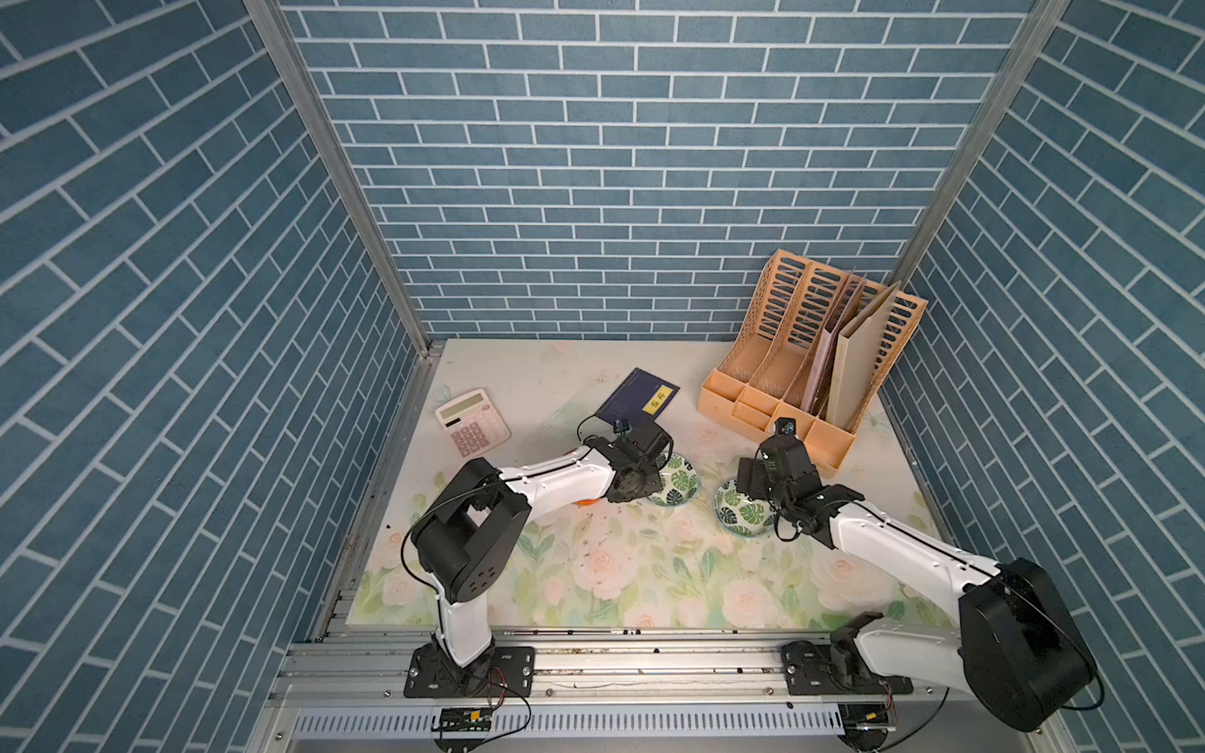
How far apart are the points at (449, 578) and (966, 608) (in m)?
0.501
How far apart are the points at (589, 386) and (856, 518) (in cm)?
68.9
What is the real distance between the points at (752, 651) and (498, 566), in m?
0.524
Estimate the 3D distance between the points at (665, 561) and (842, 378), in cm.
48.6
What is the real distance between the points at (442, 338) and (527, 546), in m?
0.647
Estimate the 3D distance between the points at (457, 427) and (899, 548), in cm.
86.6
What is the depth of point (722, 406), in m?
1.021
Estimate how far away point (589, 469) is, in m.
0.619
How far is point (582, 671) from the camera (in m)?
0.765
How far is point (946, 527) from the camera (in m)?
0.967
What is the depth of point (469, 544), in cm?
48.0
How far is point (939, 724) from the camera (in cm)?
69.9
